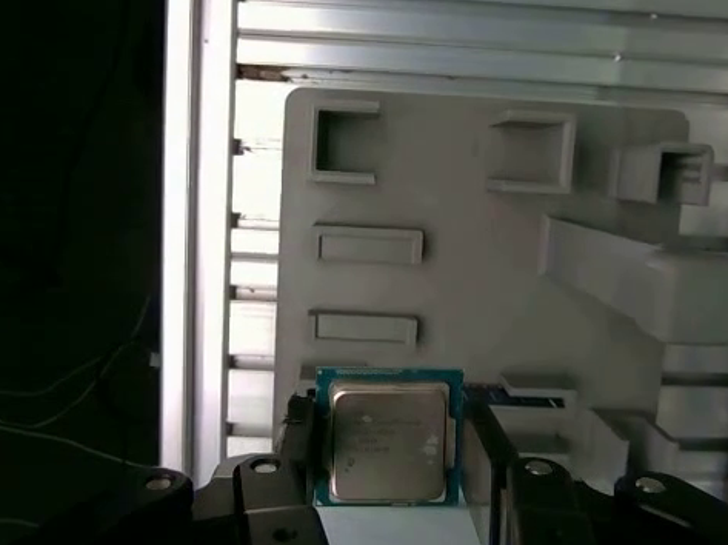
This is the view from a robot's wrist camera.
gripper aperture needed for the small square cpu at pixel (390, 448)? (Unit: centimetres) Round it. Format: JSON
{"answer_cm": 3}

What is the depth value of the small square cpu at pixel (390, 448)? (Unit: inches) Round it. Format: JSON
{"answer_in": 6}

